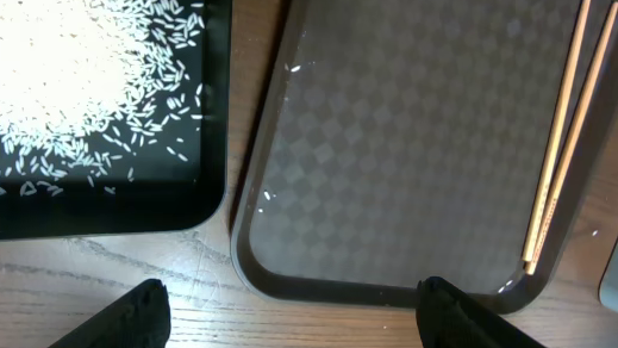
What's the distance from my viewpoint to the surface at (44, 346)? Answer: 23.7 centimeters, roughly.
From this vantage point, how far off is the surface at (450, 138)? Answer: Close to 30.3 centimeters.
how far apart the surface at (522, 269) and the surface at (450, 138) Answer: Somewhere around 15.8 centimeters.
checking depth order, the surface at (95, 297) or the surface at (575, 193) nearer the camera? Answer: I'd say the surface at (95, 297).
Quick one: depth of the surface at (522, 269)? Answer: Estimated at 36.7 centimeters.
